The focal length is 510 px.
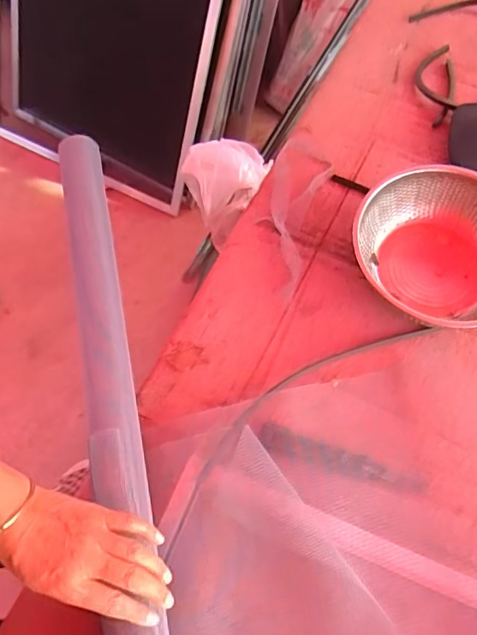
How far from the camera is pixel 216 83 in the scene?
158.9cm

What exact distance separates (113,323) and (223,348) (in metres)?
0.148

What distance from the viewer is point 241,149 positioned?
85.3 cm

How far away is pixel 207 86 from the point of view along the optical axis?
1.585 m

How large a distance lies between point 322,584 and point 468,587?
0.531 feet

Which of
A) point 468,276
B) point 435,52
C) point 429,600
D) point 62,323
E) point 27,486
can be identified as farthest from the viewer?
point 62,323

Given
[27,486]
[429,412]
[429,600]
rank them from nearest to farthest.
[27,486], [429,600], [429,412]

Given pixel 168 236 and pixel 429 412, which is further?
pixel 168 236

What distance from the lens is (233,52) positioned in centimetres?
155.6

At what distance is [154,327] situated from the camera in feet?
4.655

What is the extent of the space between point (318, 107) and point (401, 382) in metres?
0.522

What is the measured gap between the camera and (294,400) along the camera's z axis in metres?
0.642

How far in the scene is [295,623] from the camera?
0.557m

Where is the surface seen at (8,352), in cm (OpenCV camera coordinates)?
(-63.5, 9.4, 145.2)

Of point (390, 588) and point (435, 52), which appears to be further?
point (435, 52)

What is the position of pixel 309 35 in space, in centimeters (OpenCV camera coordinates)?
(23.4, -93.3, 162.6)

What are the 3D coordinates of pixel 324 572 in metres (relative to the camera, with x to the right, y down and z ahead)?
(0.095, 0.282, 0.569)

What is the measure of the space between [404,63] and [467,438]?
2.355ft

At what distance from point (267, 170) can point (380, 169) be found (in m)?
0.192

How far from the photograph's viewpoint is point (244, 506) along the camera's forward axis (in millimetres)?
597

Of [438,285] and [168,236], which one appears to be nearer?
[438,285]

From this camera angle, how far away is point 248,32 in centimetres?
151.2

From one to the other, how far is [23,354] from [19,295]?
183 millimetres
